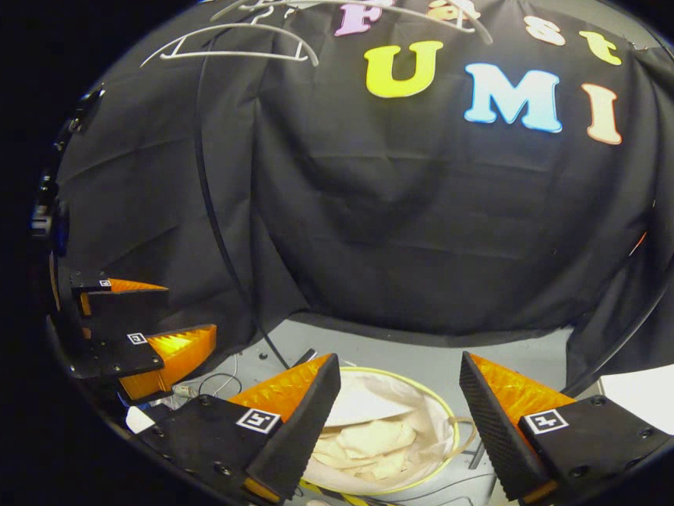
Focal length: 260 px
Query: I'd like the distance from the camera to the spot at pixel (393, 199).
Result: The camera is separated from the spot at pixel (393, 199) by 0.802 m.
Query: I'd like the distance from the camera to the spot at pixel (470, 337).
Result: The camera is separated from the spot at pixel (470, 337) by 0.907 m.
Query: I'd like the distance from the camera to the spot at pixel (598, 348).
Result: The camera is separated from the spot at pixel (598, 348) by 0.516 m.
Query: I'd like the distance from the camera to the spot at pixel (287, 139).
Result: The camera is separated from the spot at pixel (287, 139) by 0.867 m.
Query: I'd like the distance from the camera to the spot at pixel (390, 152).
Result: The camera is separated from the spot at pixel (390, 152) by 0.744 m.
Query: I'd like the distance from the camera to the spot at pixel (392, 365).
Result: The camera is separated from the spot at pixel (392, 365) by 0.879 m.
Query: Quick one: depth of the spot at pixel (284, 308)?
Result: The depth at the spot at pixel (284, 308) is 1.188 m.
